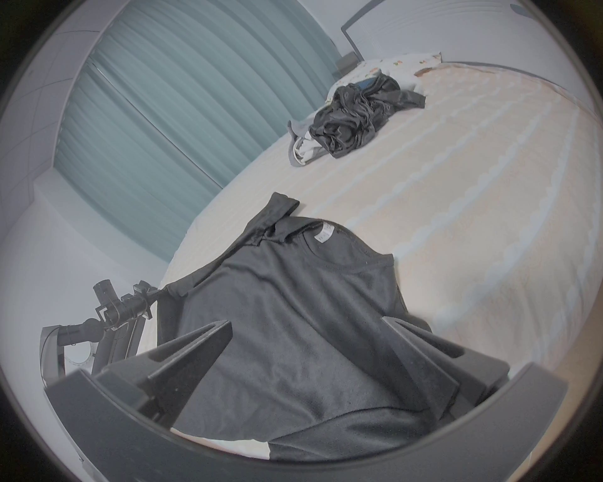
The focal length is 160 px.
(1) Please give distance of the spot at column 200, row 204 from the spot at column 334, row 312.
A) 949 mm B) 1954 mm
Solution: B)
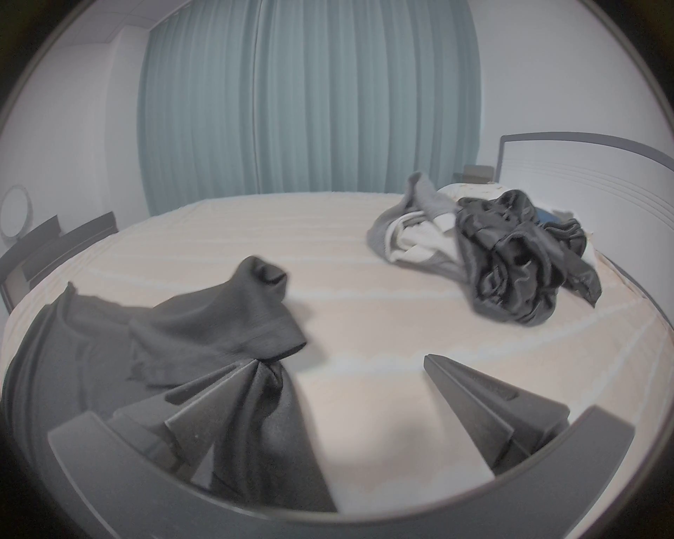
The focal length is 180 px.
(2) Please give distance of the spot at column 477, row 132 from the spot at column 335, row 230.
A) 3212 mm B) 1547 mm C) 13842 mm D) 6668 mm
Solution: B)
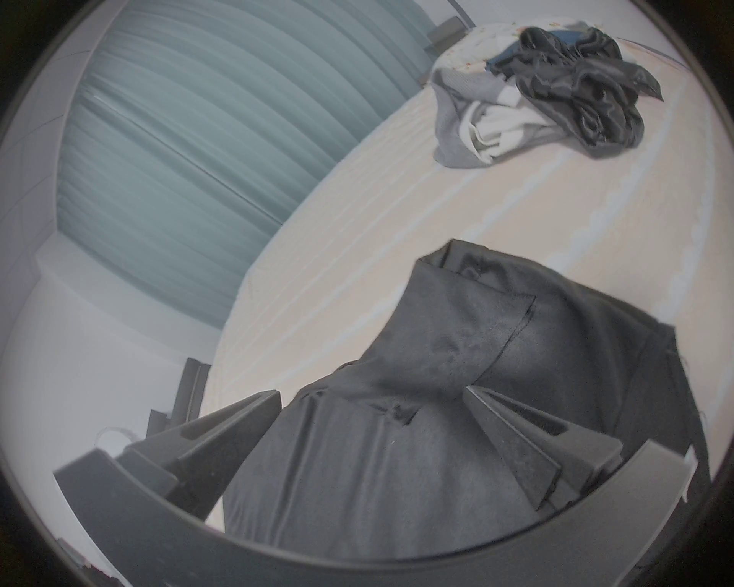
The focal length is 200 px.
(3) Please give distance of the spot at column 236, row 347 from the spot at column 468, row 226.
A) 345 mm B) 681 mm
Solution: B)
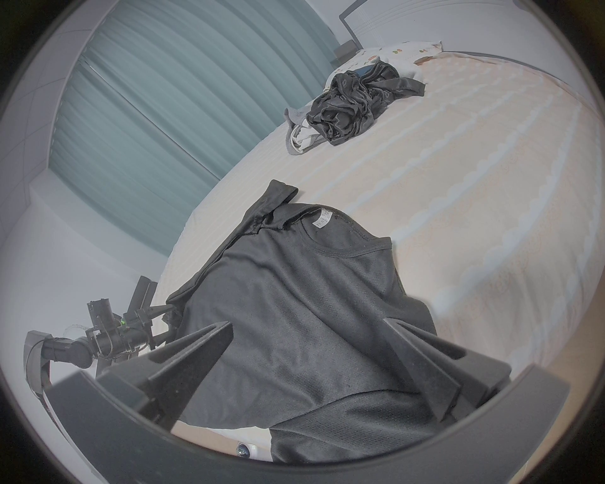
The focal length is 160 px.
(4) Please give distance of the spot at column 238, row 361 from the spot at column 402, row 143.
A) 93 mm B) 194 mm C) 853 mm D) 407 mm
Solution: D)
